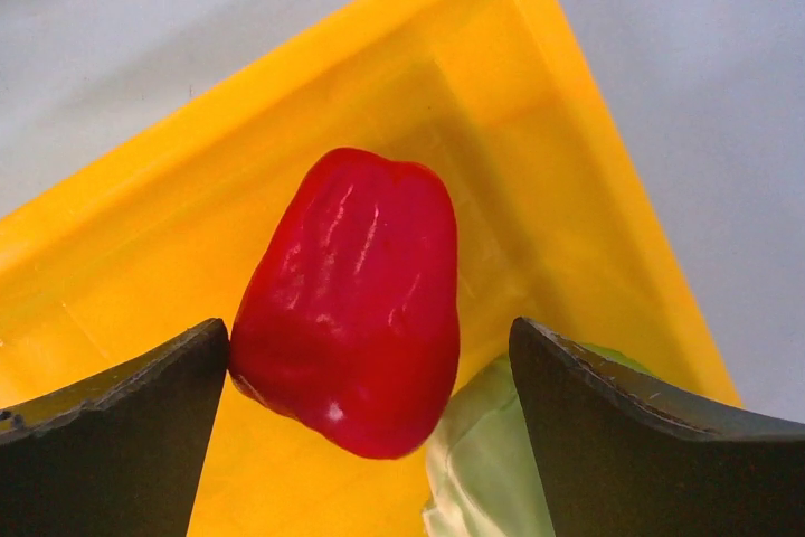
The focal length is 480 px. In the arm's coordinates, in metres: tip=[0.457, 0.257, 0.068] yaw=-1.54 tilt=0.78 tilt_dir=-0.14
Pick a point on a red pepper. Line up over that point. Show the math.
Red pepper: at (350, 302)
Going straight down, the gripper lands at: (367, 325)
Error right in the picture ≈ -0.008 m
Error up in the picture ≈ 0.010 m
Picture right, in the arm's axes = (cos(yaw), sin(yaw)) = (cos(-1.54), sin(-1.54)) = (0.031, -1.000)
Picture up, in the arm's axes = (-sin(yaw), cos(yaw)) = (1.000, 0.031)
Move = error right × picture right + error up × picture up = -0.008 × (0.031, -1.000) + 0.010 × (1.000, 0.031) = (0.010, 0.008) m
Target = tip + move = (0.457, 0.257) + (0.010, 0.008) = (0.467, 0.265) m
Distance to move = √(0.010² + 0.008²) = 0.013 m
Lined up to begin with (within 0.02 m)? 0.013 < 0.02, so yes
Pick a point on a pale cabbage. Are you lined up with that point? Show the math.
Pale cabbage: at (479, 464)
Going straight down, the gripper lands at: (367, 325)
Error right in the picture ≈ 0.033 m
Error up in the picture ≈ -0.042 m
Picture right, in the arm's axes = (cos(yaw), sin(yaw)) = (cos(-1.54), sin(-1.54)) = (0.031, -1.000)
Picture up, in the arm's axes = (-sin(yaw), cos(yaw)) = (1.000, 0.031)
Move = error right × picture right + error up × picture up = 0.033 × (0.031, -1.000) + (-0.042) × (1.000, 0.031) = (-0.041, -0.034) m
Target = tip + move = (0.457, 0.257) + (-0.041, -0.034) = (0.416, 0.223) m
Distance to move = √((-0.041)² + (-0.034)²) = 0.053 m
Lined up (within 0.02 m)? 0.053 ≥ 0.02, so no
